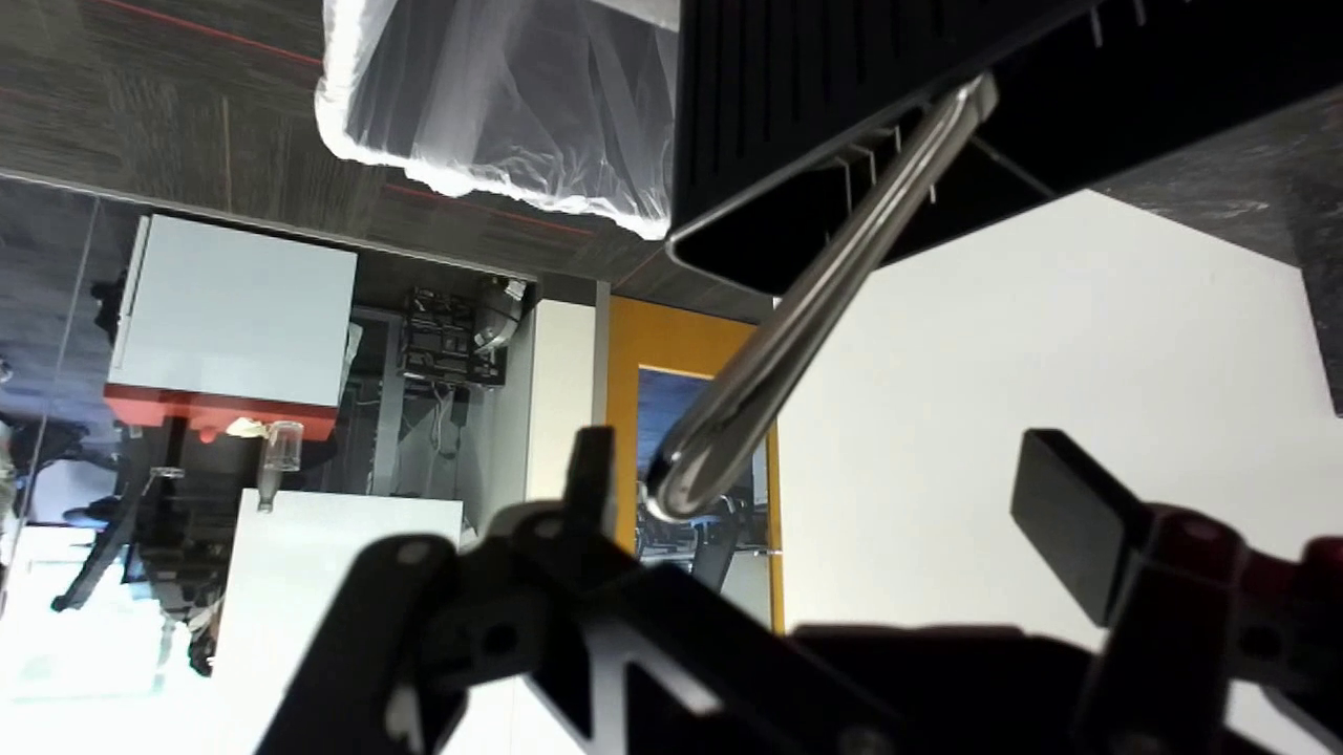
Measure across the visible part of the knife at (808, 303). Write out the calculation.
Real span ≈ 11.1 cm
Edges: (660, 518), (960, 85)
Apparent span = √((960 - 660)² + (518 - 85)²) = 527 px
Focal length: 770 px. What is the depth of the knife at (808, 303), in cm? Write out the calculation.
Depth = focal length × real span / apparent span = 770 × 11.1 / 527 = 16.2 cm
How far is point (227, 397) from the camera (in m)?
2.233
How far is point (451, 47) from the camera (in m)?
0.711
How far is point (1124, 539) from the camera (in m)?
0.126
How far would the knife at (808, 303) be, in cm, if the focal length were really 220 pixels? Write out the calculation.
Depth = focal length × real span / apparent span = 220 × 11.1 / 527 = 4.6 cm
